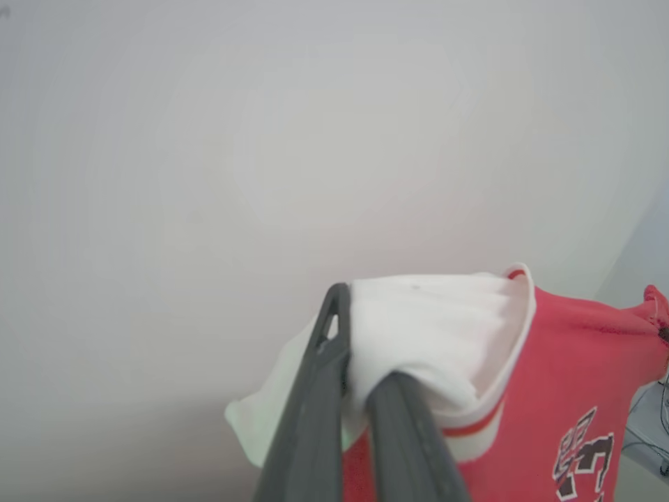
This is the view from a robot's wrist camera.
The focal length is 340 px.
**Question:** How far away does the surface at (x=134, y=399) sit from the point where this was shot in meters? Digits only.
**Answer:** 0.327

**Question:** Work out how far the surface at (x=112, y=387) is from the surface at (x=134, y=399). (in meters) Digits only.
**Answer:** 0.023

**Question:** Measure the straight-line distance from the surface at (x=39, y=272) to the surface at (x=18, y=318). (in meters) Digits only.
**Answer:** 0.043

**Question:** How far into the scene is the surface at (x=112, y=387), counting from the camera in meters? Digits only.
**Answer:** 0.316

